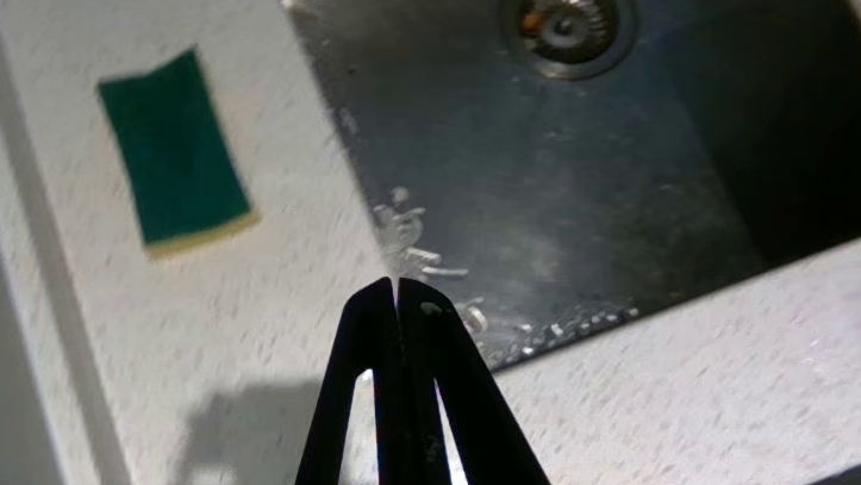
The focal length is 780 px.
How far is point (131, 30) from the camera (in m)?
0.431
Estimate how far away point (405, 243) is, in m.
0.631
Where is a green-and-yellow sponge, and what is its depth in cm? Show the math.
Pixel: (175, 151)
Opposite edges: (123, 172), (224, 136)
Size in pixels = √((224 - 123)² + (172 - 136)²) = 107 px
True size ≈ 5.7 cm
Depth = focal length × true size / size in pixels = 780 × 5.7 / 107 = 41.6 cm
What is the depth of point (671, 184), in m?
0.631
